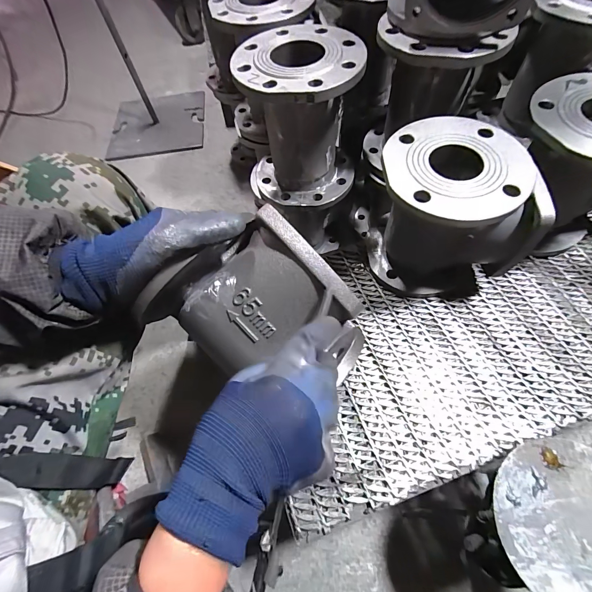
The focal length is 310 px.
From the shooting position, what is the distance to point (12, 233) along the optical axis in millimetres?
244

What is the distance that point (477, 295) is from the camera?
51.7 cm

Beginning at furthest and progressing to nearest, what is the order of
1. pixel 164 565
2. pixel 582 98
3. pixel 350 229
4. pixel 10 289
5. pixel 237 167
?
pixel 237 167, pixel 350 229, pixel 582 98, pixel 10 289, pixel 164 565

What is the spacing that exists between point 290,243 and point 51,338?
25.5cm

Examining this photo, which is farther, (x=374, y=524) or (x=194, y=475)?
(x=374, y=524)

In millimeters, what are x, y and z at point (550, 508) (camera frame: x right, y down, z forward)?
(275, 230, 338)

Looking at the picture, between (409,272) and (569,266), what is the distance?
0.267 metres

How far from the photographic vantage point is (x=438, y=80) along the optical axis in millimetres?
480

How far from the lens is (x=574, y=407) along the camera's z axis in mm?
419

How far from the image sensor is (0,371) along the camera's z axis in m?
0.295

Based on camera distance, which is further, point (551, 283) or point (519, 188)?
point (551, 283)

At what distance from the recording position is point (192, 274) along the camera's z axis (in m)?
0.333

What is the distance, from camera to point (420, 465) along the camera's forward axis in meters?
0.403

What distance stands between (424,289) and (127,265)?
438 millimetres

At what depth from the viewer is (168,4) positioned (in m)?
1.565

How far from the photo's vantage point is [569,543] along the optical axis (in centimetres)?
32.4

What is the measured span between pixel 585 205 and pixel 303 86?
46.0 cm

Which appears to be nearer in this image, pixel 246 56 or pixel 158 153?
pixel 246 56

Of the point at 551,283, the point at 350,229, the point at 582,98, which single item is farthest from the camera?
the point at 350,229

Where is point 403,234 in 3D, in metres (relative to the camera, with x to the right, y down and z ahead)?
(0.169, -0.097, 0.491)

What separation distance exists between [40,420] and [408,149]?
52.1cm

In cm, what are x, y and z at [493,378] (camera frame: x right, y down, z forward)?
(28.6, 11.9, 45.3)

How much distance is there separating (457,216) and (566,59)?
411 millimetres
